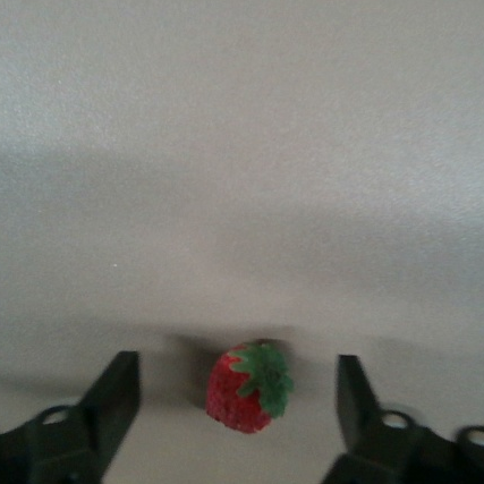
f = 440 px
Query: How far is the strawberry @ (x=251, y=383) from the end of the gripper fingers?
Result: It's 0.8 centimetres.
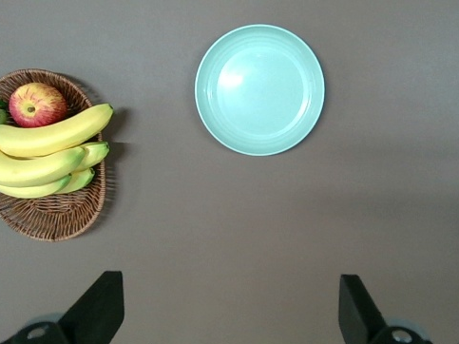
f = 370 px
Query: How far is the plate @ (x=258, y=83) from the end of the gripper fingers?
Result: It's 45.0 centimetres.
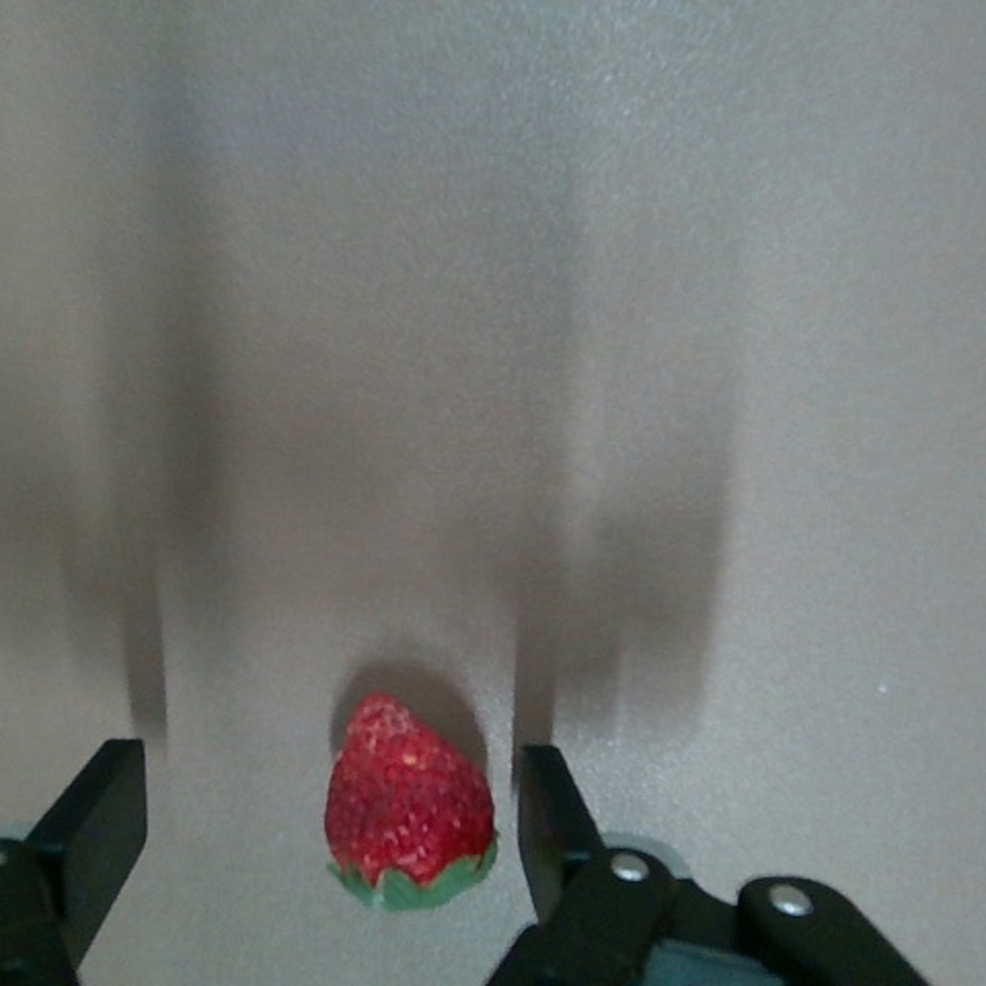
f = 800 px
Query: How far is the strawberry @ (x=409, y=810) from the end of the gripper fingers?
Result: It's 3.6 centimetres.
